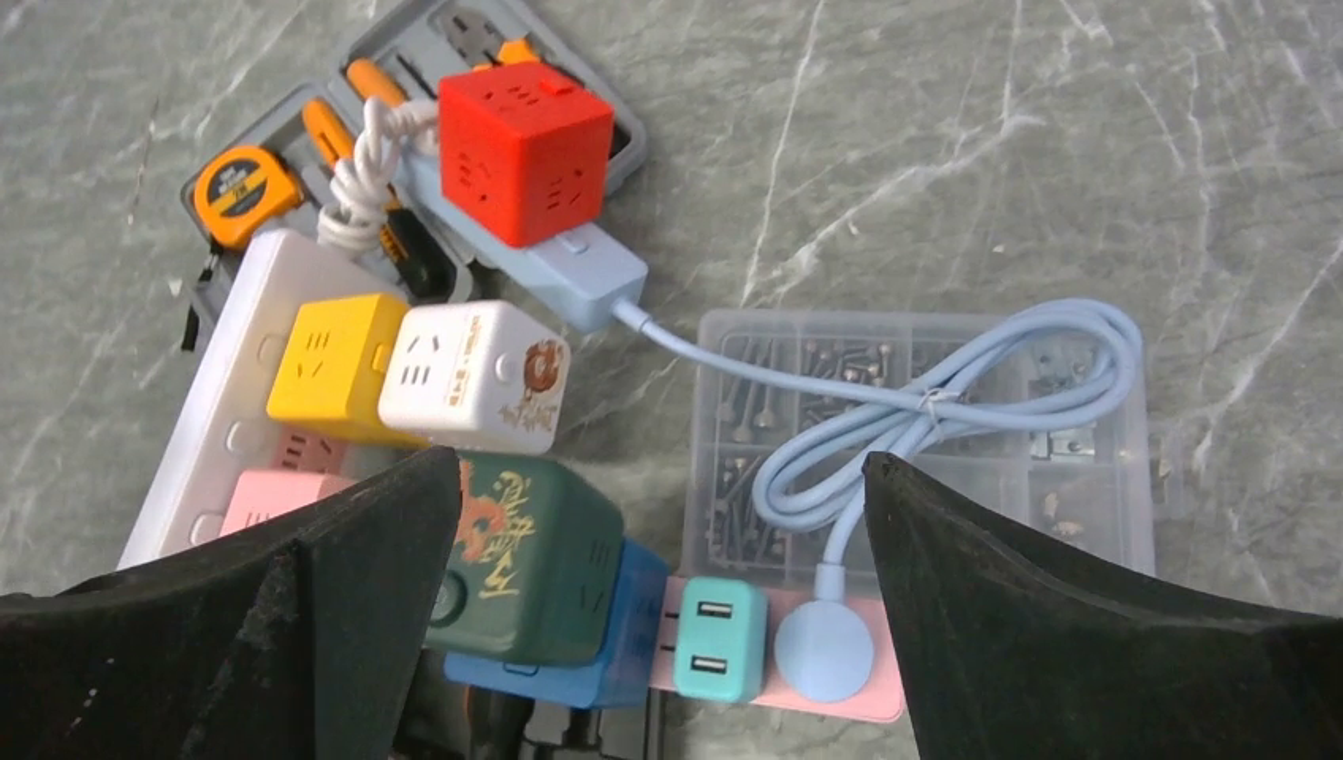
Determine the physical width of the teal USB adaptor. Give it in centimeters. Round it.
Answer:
3 cm.
